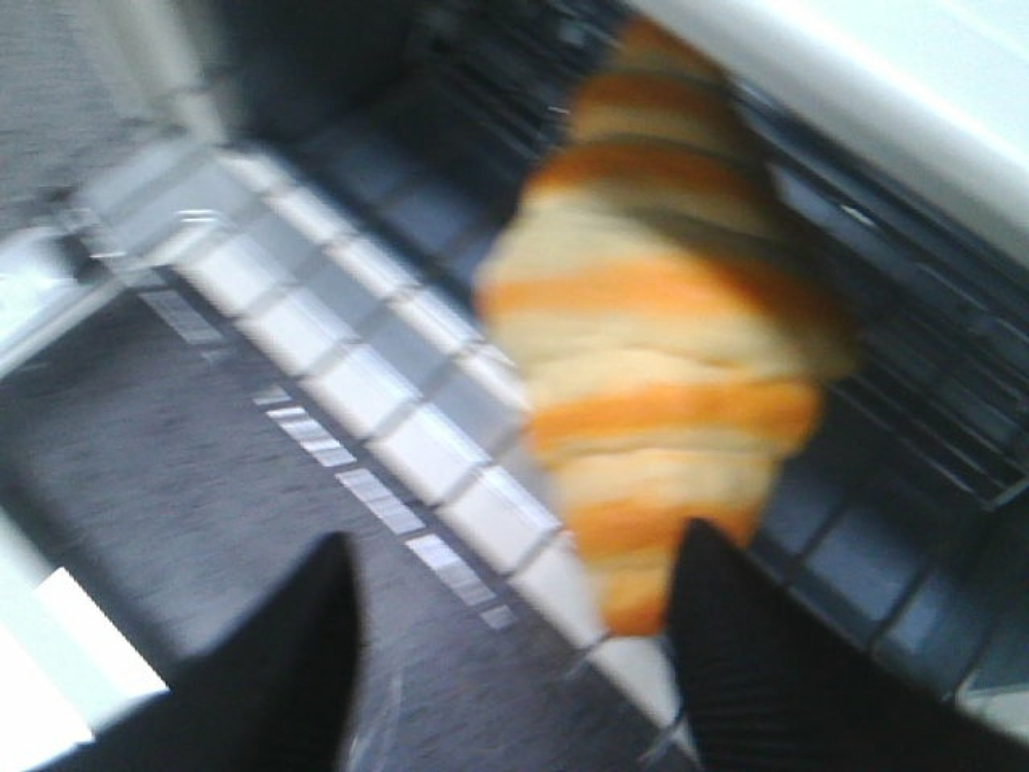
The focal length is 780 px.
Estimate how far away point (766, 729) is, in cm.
7.6
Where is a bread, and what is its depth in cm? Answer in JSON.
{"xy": [651, 296], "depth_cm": 16.5}
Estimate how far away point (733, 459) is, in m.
0.168
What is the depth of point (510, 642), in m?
0.244
